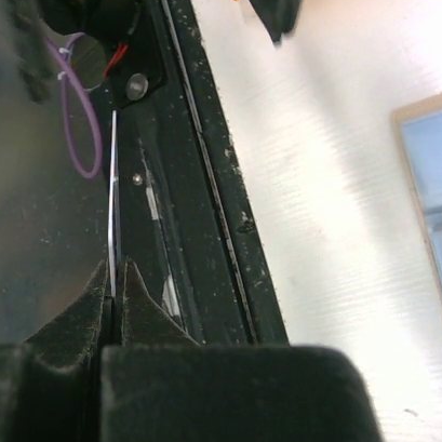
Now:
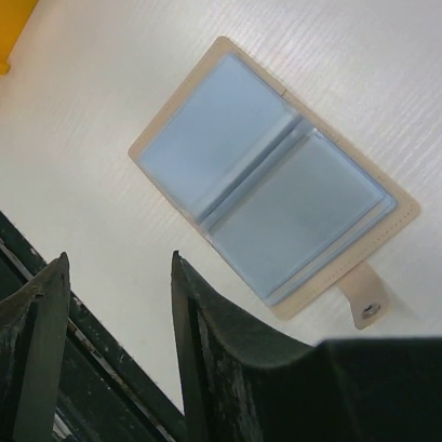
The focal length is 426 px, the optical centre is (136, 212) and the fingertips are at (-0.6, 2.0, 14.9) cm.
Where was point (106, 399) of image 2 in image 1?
[227, 307]
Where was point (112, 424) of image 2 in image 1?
[219, 328]
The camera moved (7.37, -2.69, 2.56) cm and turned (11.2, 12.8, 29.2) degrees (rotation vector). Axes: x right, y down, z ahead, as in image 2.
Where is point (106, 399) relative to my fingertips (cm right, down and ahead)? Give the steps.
Match in image 1: (227, 307)
Lens distortion: small
Corrected for the turn = (227, 307) rotated by (-11.2, -12.8, -29.2) degrees = (193, 356)
Disparity in x = 193 − 106 = 87 px
Pixels from centre = 193 − 136 = 57 px
Depth = (focal length × move right − pixels from centre × move ahead) ÷ disparity = (426 × 7.37 − 57 × 2.56) ÷ 87 = (3139.62 − 145.92) ÷ 87 = 2993.7 ÷ 87 = 34.4 cm
Right of the camera = (x − centre x) × depth ÷ focal length = (106 − 136) × 34.4 ÷ 426 = -2.4 cm
Down from the camera = (y − centre y) × depth ÷ focal length = (399 − 212) × 34.4 ÷ 426 = 15.1 cm
Offset = (right, down, depth) − fingertips = (-2.4, 15.1, 34.4) − (-0.6, 2.0, 14.9) = (-1.8, 13.1, 19.5) cm
Between the fingers? no
